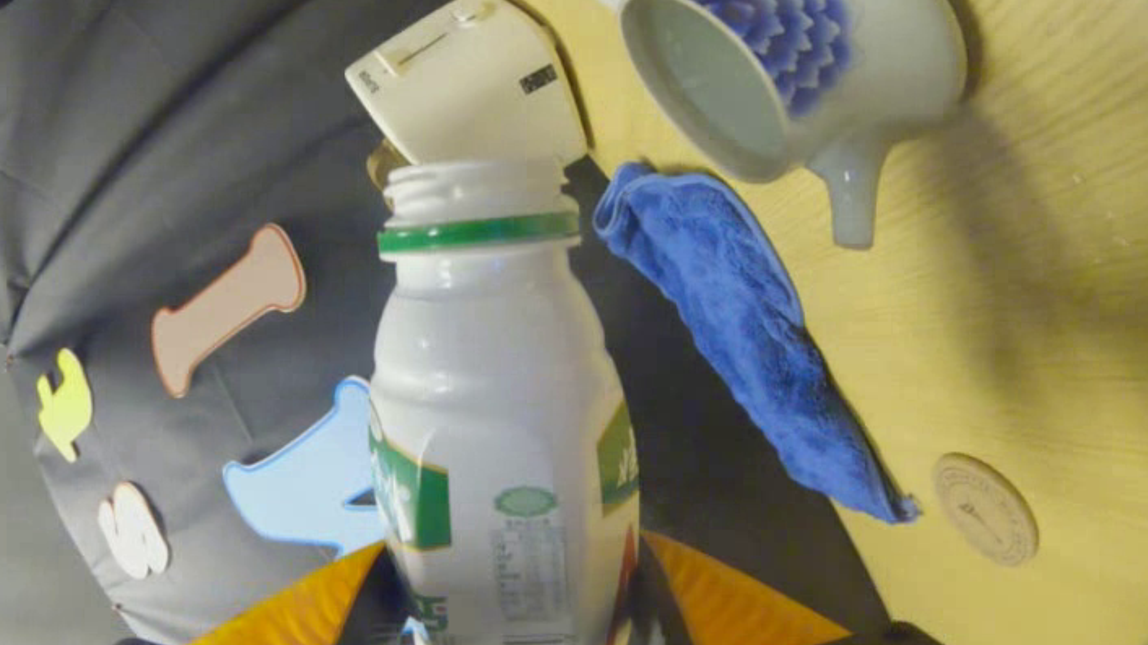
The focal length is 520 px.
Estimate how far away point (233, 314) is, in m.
0.711
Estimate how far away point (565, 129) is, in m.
0.471
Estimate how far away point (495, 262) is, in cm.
9.8
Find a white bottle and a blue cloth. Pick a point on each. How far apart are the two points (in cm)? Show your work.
White bottle: pixel (504, 452), depth: about 9.4 cm
Blue cloth: pixel (677, 225), depth: about 37.2 cm
Difference in the image plane: about 16.9 cm
Depth difference = 37.2 - 9.4 = 27.8 cm
Straight-line distance = sqrt(difference in the image plane^2 + depth difference^2) = sqrt(16.9^2 + 27.8^2) = 32.5 cm
